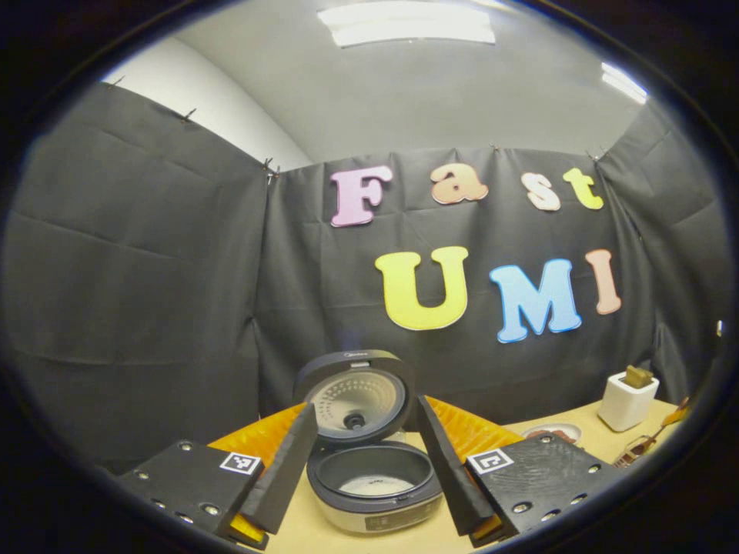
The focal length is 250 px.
What's the range from the camera to the point at <232, 222>?
[a] 145.8 cm
[b] 92.6 cm
-> [b]
I want to know how far the point at <414, 127> is from the camera.
[a] 59.3 cm
[b] 212.0 cm
[c] 112.1 cm
[d] 401.0 cm
-> [b]
Work out how far the point at <532, 280> is from the camera's viewpoint.
[a] 77.6 cm
[b] 42.5 cm
[c] 141.6 cm
[d] 23.3 cm
-> [a]
How far would I have to move to get from the point at <234, 418> to the point at <299, 145> in a straight line?
[a] 211.8 cm
[b] 317.0 cm
[c] 141.5 cm
[d] 474.4 cm
-> [b]
Looking at this photo, what's the depth of the point at <299, 145>?
[a] 259.8 cm
[b] 24.9 cm
[c] 118.9 cm
[d] 54.4 cm
-> [a]
I need to know: is the point at <448, 441> over 23 cm from the camera?
[a] No
[b] Yes
-> [a]
